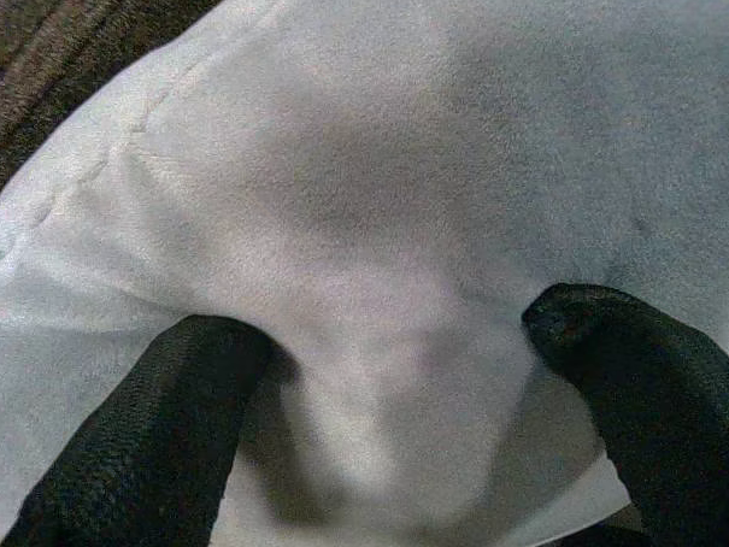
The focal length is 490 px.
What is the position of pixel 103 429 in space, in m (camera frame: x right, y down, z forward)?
(-0.033, 0.020, 0.062)

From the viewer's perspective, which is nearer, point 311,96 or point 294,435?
point 311,96

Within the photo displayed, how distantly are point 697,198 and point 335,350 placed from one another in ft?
0.229

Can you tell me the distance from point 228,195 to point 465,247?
0.041m

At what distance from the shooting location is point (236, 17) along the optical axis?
0.077 metres

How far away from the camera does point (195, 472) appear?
0.068 metres

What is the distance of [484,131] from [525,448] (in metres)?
0.066

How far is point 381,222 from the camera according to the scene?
0.265 feet

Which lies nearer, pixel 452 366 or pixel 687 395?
pixel 687 395

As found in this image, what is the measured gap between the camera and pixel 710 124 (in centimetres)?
7.9

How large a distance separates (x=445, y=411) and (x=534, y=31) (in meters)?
0.071

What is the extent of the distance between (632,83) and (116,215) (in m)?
0.089

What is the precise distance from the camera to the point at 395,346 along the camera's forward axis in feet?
0.297

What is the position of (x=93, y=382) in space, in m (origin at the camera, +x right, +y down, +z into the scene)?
(-0.055, 0.022, 0.099)

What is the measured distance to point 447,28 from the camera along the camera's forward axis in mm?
75

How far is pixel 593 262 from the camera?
0.088 metres

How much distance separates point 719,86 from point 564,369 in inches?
2.14

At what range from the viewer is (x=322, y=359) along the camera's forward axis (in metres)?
0.093

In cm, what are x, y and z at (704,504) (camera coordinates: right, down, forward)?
(4.3, 2.9, 6.0)

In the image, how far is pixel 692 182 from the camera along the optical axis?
83mm

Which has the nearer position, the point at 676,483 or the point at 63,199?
the point at 676,483
